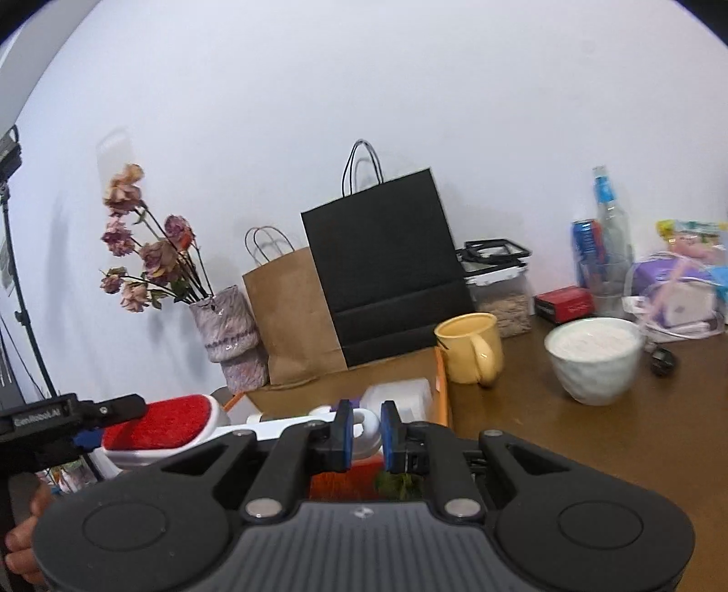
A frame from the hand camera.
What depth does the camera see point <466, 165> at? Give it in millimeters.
587mm
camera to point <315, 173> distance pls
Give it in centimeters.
65.8cm
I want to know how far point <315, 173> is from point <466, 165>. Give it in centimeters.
31.1cm
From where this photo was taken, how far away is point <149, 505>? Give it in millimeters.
49mm
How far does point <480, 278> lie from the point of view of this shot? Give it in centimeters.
54.2cm
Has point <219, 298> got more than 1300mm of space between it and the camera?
no
